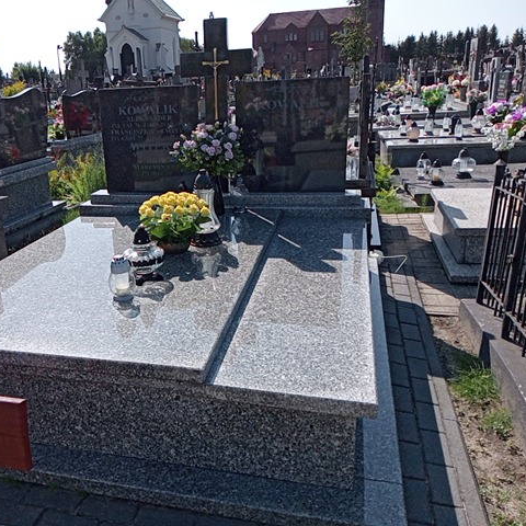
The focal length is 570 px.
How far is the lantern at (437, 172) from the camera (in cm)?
544.7
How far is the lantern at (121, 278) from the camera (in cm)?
248.4
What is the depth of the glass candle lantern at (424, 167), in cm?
636.4
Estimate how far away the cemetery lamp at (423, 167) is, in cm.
636.4
